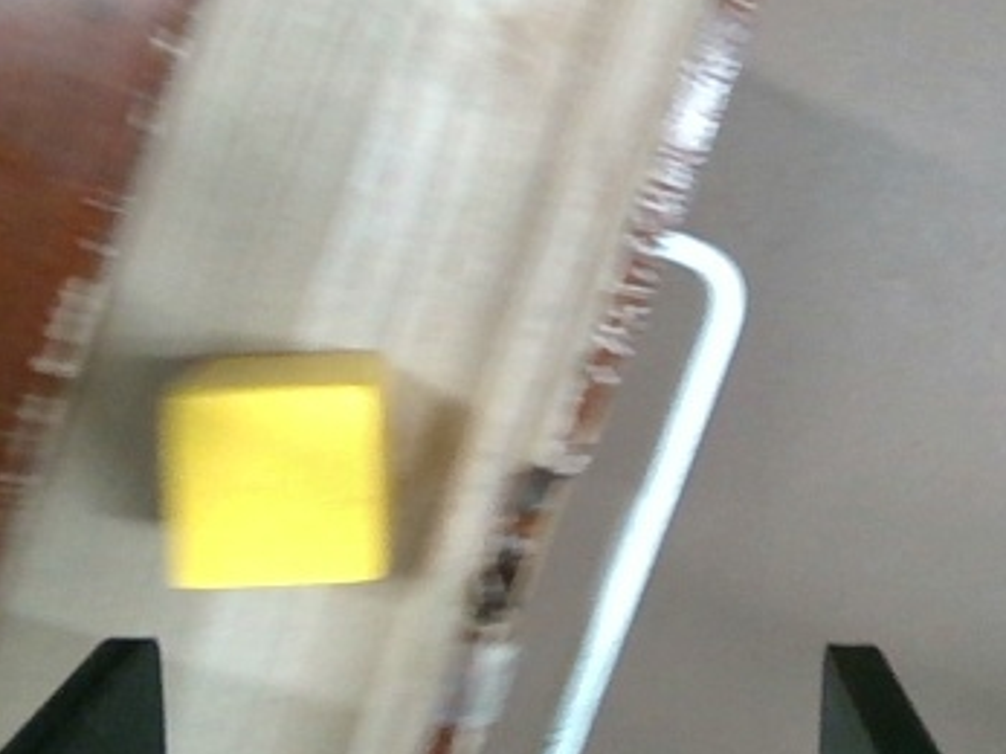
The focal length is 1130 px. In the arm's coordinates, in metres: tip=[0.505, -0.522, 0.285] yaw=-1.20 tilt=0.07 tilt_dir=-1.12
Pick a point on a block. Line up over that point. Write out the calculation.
Block: pixel (273, 439)
Spot straight below the gripper: (491, 492)
Offset right in the picture ≈ -0.052 m
Offset up in the picture ≈ 0.016 m
Picture right, in the arm's axes = (cos(yaw), sin(yaw)) = (cos(-1.20), sin(-1.20)) = (0.362, -0.932)
Picture up, in the arm's axes = (-sin(yaw), cos(yaw)) = (0.932, 0.362)
Move = offset right × picture right + offset up × picture up = -0.052 × (0.362, -0.932) + 0.016 × (0.932, 0.362) = (-0.004, 0.054) m
New position = tip + move = (0.505, -0.522) + (-0.004, 0.054) = (0.501, -0.468) m
Length of the move = √((-0.004)² + 0.054²) = 0.054 m
Lined up already (within 0.02 m)? 0.054 ≥ 0.02, so no
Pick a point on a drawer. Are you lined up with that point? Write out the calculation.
Drawer: pixel (433, 120)
Spot straight below the gripper: (491, 492)
Offset right in the picture ≈ -0.013 m
Offset up in the picture ≈ 0.093 m
Picture right, in the arm's axes = (cos(yaw), sin(yaw)) = (cos(-1.20), sin(-1.20)) = (0.362, -0.932)
Picture up, in the arm's axes = (-sin(yaw), cos(yaw)) = (0.932, 0.362)
Move = offset right × picture right + offset up × picture up = -0.013 × (0.362, -0.932) + 0.093 × (0.932, 0.362) = (0.082, 0.046) m
New position = tip + move = (0.505, -0.522) + (0.082, 0.046) = (0.587, -0.476) m
Length of the move = √(0.082² + 0.046²) = 0.094 m
Lined up (within 0.02 m)? 0.094 ≥ 0.02, so no
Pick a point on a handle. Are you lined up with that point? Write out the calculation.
Handle: pixel (653, 497)
Spot straight below the gripper: (491, 492)
Offset right in the picture ≈ 0.065 m
Offset up in the picture ≈ -0.052 m
Picture right, in the arm's axes = (cos(yaw), sin(yaw)) = (cos(-1.20), sin(-1.20)) = (0.362, -0.932)
Picture up, in the arm's axes = (-sin(yaw), cos(yaw)) = (0.932, 0.362)
Move = offset right × picture right + offset up × picture up = 0.065 × (0.362, -0.932) + (-0.052) × (0.932, 0.362) = (-0.025, -0.079) m
New position = tip + move = (0.505, -0.522) + (-0.025, -0.079) = (0.480, -0.601) m
Length of the move = √((-0.025)² + (-0.079)²) = 0.083 m
Lined up (within 0.02 m)? 0.083 ≥ 0.02, so no
